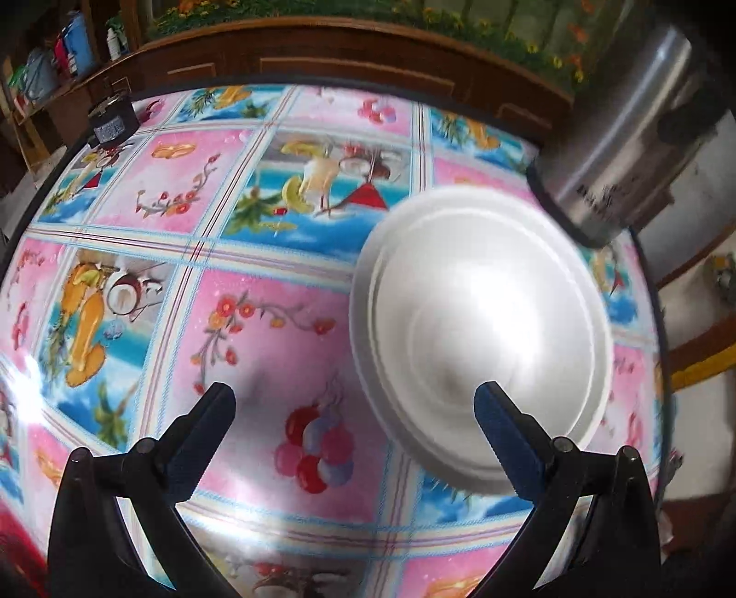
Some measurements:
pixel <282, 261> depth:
16.8 cm
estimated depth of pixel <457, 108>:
27.6 cm
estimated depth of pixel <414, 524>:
11.5 cm
